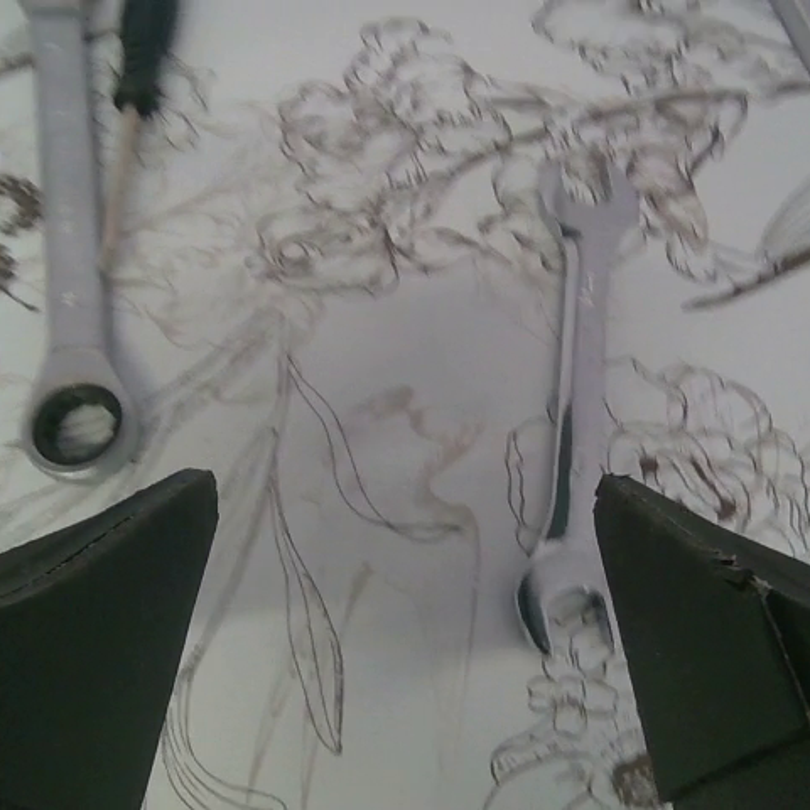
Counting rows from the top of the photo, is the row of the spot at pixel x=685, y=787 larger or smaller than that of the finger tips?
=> The row number is larger for the spot at pixel x=685, y=787.
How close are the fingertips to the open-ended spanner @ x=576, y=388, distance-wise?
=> About 102 mm.
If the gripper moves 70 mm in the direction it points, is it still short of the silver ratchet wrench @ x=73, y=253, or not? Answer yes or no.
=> Yes
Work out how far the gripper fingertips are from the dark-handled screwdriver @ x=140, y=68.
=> Roughly 201 mm.
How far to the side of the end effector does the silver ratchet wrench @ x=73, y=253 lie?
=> 108 mm to the left or so.
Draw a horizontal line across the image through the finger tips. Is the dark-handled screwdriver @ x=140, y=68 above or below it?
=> The dark-handled screwdriver @ x=140, y=68 appears above the finger tips in the image.
